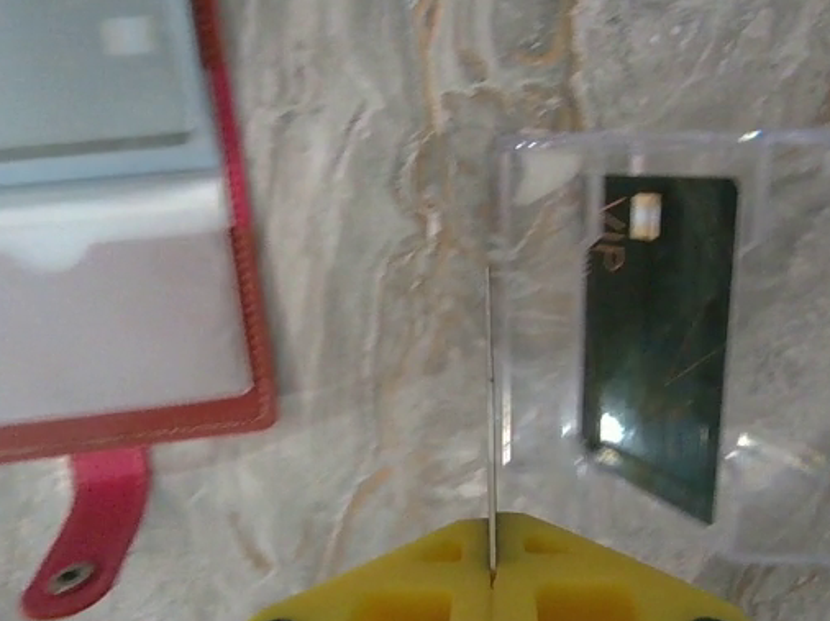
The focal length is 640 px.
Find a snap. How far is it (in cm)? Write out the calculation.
Location: (87, 539)
Edges: (60, 618), (120, 449)
Apparent span = sqrt((120 - 60)**2 + (618 - 449)**2) = 179 px
Real span ~ 4.8 cm
Distance = focal length * real span / apparent span = 640 * 4.8 / 179 = 17.2 cm
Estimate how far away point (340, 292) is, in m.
0.188
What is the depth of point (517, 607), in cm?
6.5
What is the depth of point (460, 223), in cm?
18.8
